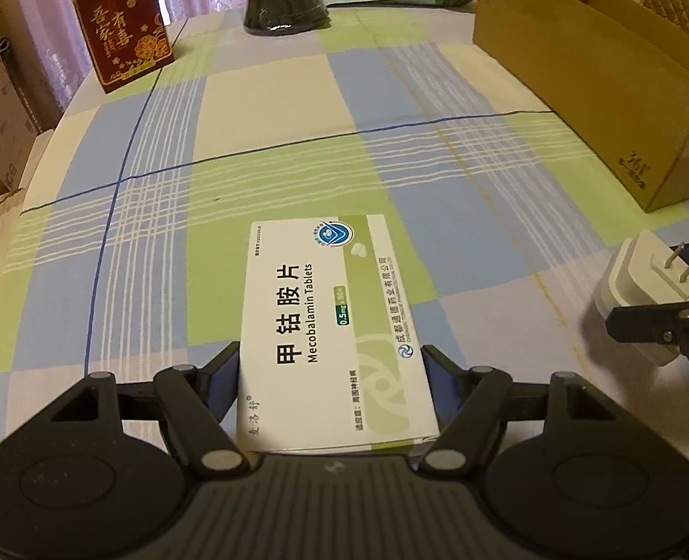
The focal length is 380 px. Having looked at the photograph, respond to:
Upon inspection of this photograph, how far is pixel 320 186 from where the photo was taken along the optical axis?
0.273m

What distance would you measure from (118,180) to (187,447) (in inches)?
12.07

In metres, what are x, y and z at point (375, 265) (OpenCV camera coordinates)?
(0.014, -0.007, 0.169)

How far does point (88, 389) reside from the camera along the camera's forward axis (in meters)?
0.077

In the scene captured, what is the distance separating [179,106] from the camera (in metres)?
0.350

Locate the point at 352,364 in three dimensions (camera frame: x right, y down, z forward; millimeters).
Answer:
(3, 31, 136)

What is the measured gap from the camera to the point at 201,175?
28.5cm

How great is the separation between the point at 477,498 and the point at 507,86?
0.425 meters

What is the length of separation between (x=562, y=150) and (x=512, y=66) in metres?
0.153

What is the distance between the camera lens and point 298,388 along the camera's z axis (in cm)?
13.0

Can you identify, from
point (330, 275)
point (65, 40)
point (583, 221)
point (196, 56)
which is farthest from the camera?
point (65, 40)

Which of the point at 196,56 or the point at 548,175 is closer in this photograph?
the point at 548,175

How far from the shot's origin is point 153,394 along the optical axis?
0.285 ft

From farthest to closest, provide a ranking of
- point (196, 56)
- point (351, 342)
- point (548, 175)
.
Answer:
point (196, 56) → point (548, 175) → point (351, 342)

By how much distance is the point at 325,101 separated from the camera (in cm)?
33.9

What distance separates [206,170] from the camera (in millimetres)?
289

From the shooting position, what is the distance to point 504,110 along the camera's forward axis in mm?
331

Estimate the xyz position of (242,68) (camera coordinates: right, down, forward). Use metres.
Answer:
(-0.120, -0.248, 0.389)

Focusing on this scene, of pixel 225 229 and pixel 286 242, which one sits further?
pixel 225 229

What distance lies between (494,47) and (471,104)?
14.1 cm

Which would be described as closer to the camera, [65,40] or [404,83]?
[404,83]

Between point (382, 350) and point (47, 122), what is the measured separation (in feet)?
6.024

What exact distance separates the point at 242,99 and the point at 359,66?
0.137 meters
